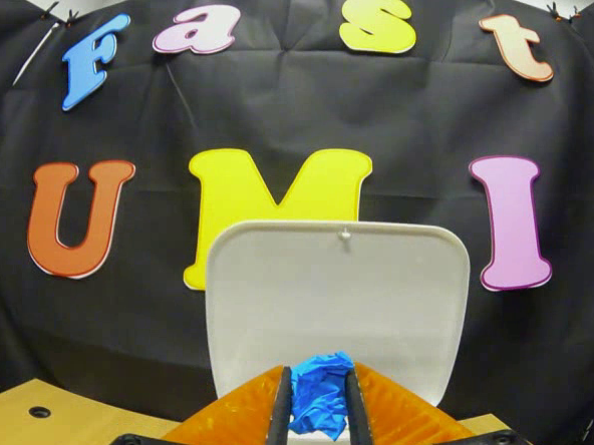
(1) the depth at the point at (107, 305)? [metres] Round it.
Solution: 0.51 metres
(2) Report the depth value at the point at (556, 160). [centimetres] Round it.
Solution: 49 centimetres
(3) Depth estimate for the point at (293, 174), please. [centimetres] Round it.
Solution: 56 centimetres
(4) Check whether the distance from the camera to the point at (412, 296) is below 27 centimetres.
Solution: Yes
